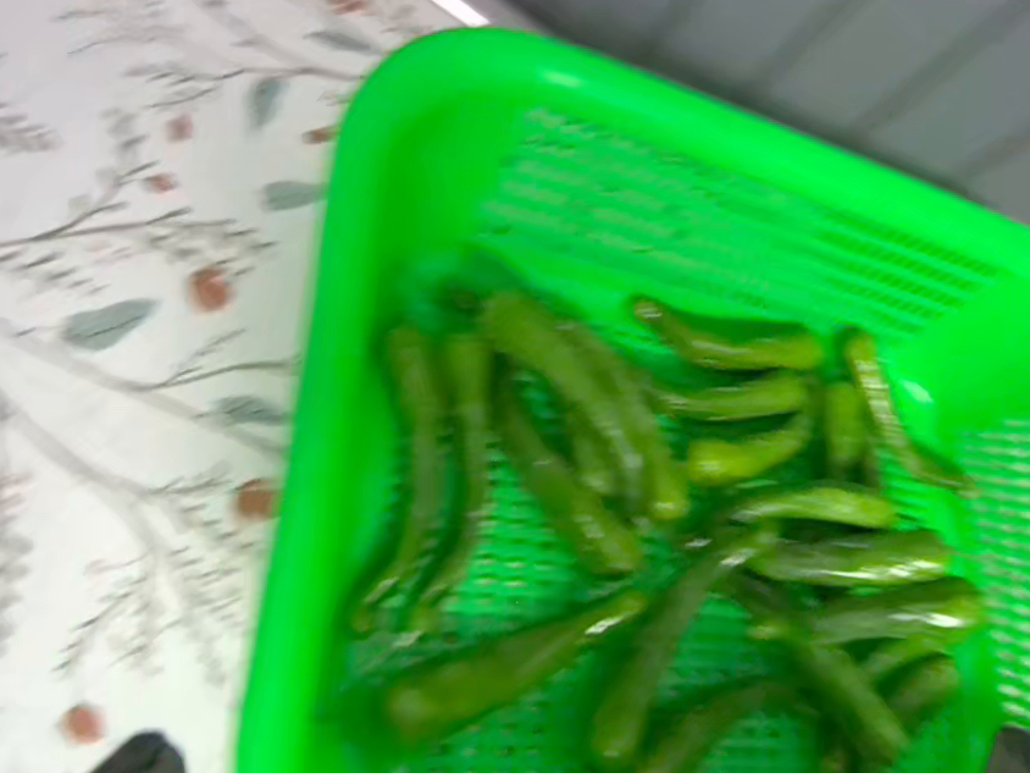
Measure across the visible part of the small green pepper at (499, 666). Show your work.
Physical size ~ 9.9 cm
Edge pixels: (386, 723), (643, 595)
Size in the image = sqrt((643 - 386)**2 + (723 - 595)**2) = 287 px
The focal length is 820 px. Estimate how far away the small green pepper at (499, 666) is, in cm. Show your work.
Distance = focal length * physical size / size in the image = 820 * 9.9 / 287 = 28.3 cm
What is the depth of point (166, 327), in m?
0.285
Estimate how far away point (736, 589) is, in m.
0.337
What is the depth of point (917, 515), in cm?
41.0
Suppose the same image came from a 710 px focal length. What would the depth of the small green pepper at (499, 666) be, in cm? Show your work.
Distance = focal length * physical size / size in the image = 710 * 9.9 / 287 = 24.5 cm
